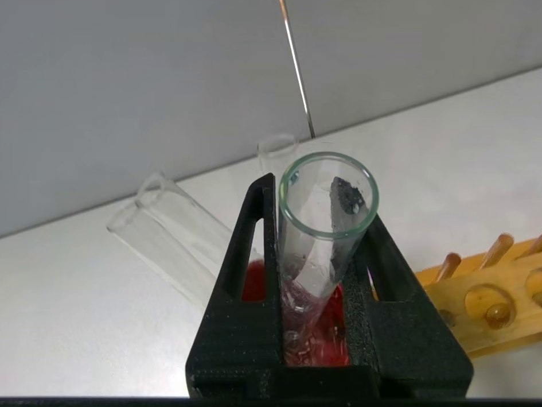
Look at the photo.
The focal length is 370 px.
<question>Where along the depth axis is the point at (206,294), counting from the camera (m)?</question>
<answer>0.318</answer>
<question>Is the point at (522,154) less than 0.49 metres from the camera? Return a boolean.</question>
<answer>True</answer>
<question>depth of the point at (15,231)
(in m)</question>
<answer>0.400</answer>
<question>what depth is the point at (506,91) at
(in m)</question>
<answer>0.338</answer>
<question>distance camera the point at (521,162)
(in m)</question>
<answer>0.302</answer>
<question>Report the depth value at the point at (17,148). (in m)</question>
<answer>0.302</answer>
<question>What's the distance between the point at (15,231) and the point at (522,154) (m)?</question>
<answer>0.502</answer>
<question>What is the distance between the point at (206,294) and the point at (233,71), measured point to point (m)?</question>
<answer>0.184</answer>
